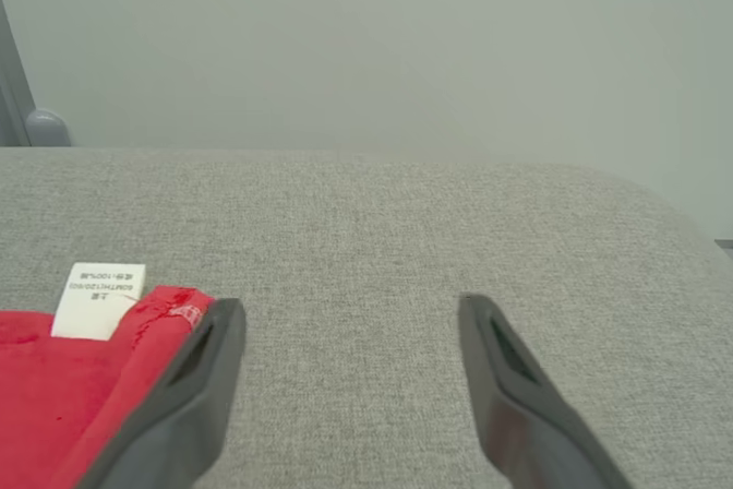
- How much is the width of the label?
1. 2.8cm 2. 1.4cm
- 1
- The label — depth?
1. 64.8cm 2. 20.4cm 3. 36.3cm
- 2
